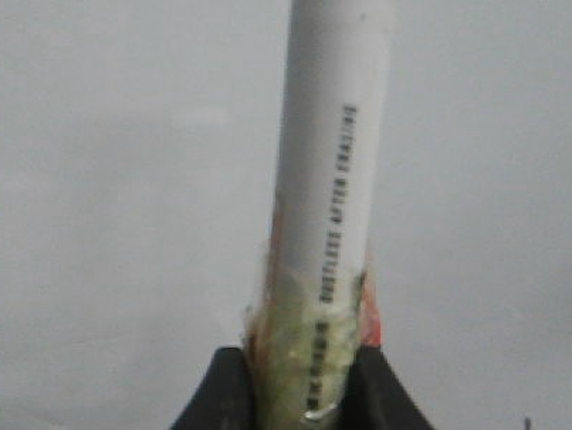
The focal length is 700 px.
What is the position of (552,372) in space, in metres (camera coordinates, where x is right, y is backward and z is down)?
(0.108, -0.284, 0.064)

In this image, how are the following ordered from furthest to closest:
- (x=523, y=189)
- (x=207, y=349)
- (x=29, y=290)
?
(x=523, y=189) → (x=207, y=349) → (x=29, y=290)

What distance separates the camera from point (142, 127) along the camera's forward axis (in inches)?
7.40

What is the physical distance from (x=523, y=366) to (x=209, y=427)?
0.710 ft

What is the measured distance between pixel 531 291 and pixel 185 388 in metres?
0.136

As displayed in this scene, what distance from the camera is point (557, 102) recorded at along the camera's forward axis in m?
0.245

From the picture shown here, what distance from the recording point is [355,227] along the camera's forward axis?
3.83 inches

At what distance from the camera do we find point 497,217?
9.78 inches

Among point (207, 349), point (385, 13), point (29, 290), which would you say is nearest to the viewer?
point (385, 13)

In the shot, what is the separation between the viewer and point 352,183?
0.312 ft

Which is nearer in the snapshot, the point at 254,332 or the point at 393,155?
the point at 254,332

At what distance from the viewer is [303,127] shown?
9.4 centimetres

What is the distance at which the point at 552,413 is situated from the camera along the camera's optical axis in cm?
29.3

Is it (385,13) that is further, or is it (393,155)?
(393,155)

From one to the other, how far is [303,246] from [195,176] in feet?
0.349

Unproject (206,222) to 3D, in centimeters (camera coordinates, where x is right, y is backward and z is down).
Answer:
(-2.3, -20.4, 0.2)

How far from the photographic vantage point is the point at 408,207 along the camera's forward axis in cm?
22.8

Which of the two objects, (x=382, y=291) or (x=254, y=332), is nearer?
(x=254, y=332)

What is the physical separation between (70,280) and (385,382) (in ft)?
0.391

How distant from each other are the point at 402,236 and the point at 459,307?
0.136ft

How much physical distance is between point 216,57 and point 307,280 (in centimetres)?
10.8

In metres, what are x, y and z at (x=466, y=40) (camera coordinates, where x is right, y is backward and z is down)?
(0.057, -0.219, -0.055)

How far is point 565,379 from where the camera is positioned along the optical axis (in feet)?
0.948
